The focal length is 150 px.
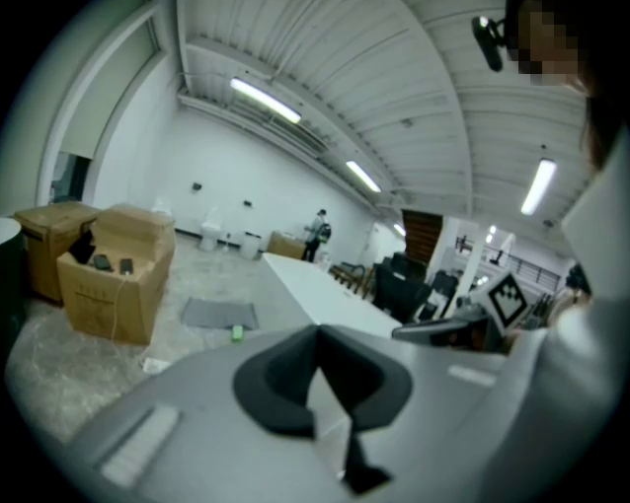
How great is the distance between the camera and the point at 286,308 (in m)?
0.904

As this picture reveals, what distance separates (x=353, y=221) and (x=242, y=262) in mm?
3911

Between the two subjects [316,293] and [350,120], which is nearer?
[316,293]

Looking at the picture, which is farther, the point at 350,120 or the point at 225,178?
the point at 225,178

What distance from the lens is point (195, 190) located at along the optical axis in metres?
2.439

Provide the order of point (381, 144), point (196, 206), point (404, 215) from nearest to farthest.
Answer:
point (381, 144) → point (196, 206) → point (404, 215)

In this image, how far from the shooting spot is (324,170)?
3.395 m

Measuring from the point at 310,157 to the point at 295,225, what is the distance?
1.750 metres

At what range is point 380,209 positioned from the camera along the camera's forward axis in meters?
4.860

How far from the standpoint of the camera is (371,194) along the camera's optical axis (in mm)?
4482

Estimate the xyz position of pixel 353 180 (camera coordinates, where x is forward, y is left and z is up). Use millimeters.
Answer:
(4126, -1131, 2119)

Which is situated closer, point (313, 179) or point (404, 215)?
point (313, 179)

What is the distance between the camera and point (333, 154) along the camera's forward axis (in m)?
3.165

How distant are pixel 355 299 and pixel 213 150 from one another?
3.680 m

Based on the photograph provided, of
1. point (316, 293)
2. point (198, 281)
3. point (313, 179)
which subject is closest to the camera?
point (316, 293)

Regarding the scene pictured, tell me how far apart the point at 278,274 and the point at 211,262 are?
62.20 inches

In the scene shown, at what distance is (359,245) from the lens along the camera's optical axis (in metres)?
5.688

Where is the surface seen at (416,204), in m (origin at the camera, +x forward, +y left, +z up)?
(3.421, -2.699, 1.261)

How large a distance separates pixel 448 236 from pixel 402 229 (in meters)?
2.551

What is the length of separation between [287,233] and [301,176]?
1552mm

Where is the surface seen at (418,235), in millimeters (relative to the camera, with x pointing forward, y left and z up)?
(4309, -3402, 543)

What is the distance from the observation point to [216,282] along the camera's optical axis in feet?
5.191

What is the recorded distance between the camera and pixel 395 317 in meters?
1.163
